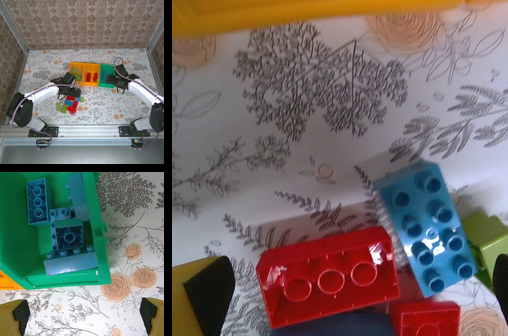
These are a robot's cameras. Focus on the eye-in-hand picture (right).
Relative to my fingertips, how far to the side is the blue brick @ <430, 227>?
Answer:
right by 1.3 inches
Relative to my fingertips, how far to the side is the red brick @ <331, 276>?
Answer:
left by 0.6 inches
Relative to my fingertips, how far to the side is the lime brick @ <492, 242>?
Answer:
right by 2.4 inches
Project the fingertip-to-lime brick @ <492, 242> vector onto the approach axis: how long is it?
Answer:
approximately 1.2 inches
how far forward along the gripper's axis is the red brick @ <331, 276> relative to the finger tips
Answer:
approximately 1.0 inches
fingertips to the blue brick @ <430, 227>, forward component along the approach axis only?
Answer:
approximately 1.6 inches
